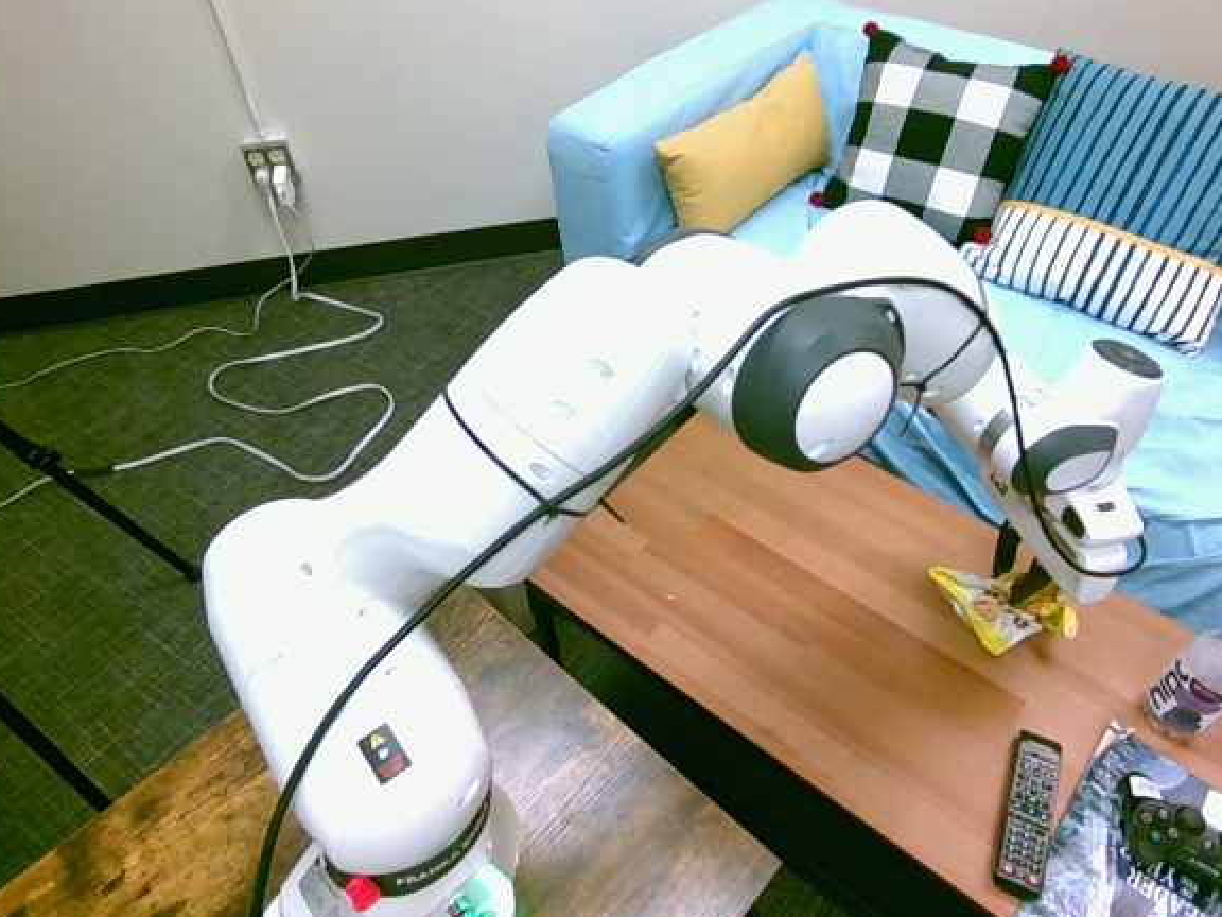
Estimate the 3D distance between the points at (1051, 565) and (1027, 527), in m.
0.05
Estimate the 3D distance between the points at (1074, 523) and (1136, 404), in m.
0.13
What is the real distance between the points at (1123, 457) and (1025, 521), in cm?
14.2
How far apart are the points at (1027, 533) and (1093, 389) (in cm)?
22.8
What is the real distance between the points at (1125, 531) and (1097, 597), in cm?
8.1
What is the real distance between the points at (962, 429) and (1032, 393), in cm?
7.2
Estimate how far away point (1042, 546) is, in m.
0.90
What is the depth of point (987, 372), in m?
0.59
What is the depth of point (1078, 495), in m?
0.82
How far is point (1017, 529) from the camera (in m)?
0.95
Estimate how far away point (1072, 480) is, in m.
0.76
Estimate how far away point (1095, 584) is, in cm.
83.2
